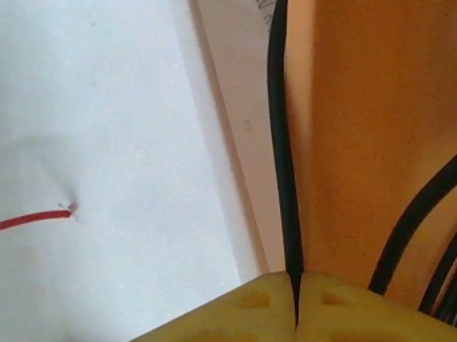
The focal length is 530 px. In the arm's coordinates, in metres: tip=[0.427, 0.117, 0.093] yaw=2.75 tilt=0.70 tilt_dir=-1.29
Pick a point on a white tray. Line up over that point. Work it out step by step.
White tray: pixel (18, 48)
Spot straight below the gripper: (399, 240)
Error right in the picture ≈ -0.176 m
Error up in the picture ≈ 0.075 m
Picture right, in the arm's axes = (cos(yaw), sin(yaw)) = (cos(2.75), sin(2.75)) = (-0.924, 0.382)
Picture up, in the arm's axes = (-sin(yaw), cos(yaw)) = (-0.382, -0.924)
Move = error right · picture right + error up · picture up = -0.176 · (-0.924, 0.382) + 0.075 · (-0.382, -0.924) = (0.134, -0.137) m
New position = tip + move = (0.427, 0.117) + (0.134, -0.137) = (0.561, -0.020) m
Distance to move = √(0.134² + (-0.137)²) = 0.192 m
Already lined up (within 0.02 m)? 0.192 ≥ 0.02, so no
